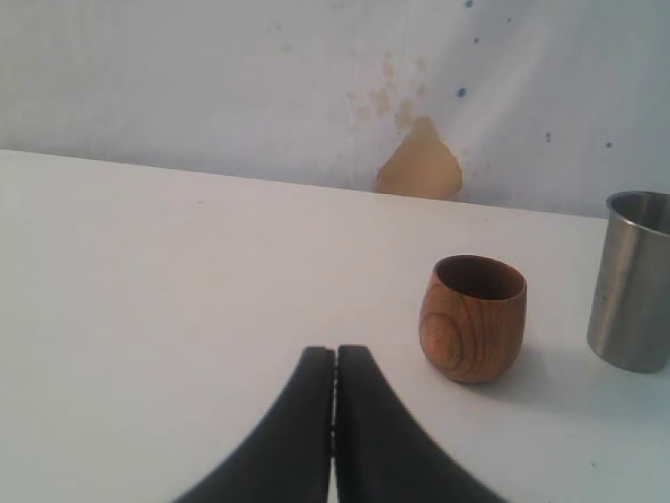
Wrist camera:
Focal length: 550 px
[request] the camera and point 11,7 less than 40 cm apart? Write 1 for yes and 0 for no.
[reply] 0
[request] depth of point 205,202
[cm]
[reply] The camera is 69.1 cm from point 205,202.
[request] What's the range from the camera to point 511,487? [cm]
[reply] 33.6 cm.
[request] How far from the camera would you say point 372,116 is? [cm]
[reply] Somewhere near 72.5 cm.
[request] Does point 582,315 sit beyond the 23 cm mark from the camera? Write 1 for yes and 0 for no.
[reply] 1
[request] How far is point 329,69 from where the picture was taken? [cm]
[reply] I'd say 70.6 cm.
